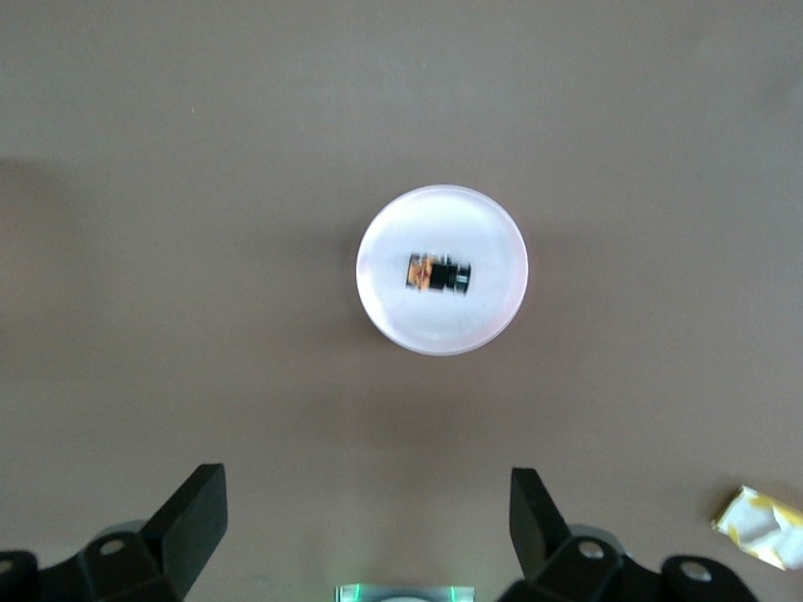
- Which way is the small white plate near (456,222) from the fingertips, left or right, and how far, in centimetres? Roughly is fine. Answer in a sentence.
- Compared with the fingertips, the small white plate near (456,222) sits off to the side by 7 cm to the right.
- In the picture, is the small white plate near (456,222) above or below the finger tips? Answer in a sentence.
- The small white plate near (456,222) appears above the finger tips in the picture.
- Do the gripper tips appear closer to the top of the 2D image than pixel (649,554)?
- Yes.
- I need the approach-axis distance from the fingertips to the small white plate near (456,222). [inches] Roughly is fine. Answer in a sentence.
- Moving straight along its axis, the tool tip reaches the level of the small white plate near (456,222) after 14 in.
